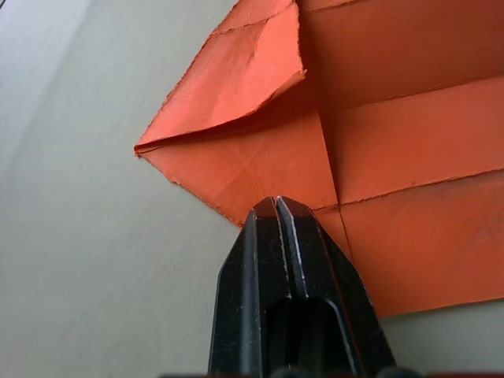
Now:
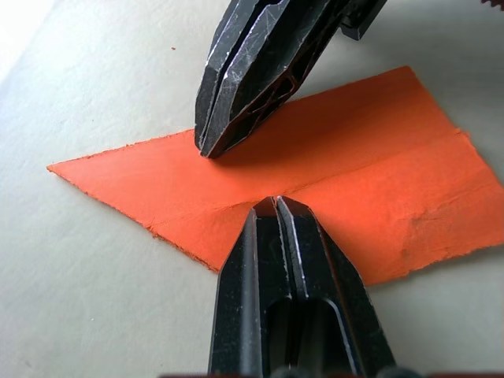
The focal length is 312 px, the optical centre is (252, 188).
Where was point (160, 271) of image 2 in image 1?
hidden
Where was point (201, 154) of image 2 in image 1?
moved
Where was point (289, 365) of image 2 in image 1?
on the gripper
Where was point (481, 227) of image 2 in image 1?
out of view
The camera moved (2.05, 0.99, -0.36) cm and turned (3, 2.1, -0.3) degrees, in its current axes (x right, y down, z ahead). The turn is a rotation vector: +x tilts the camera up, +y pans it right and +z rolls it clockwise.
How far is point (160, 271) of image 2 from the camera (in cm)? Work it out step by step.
In image 1: hidden, so can't triangulate
Depth ≈ 9.7 cm
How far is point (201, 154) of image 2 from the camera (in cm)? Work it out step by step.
In image 1: it moved, so can't triangulate
Depth ≈ 11.1 cm
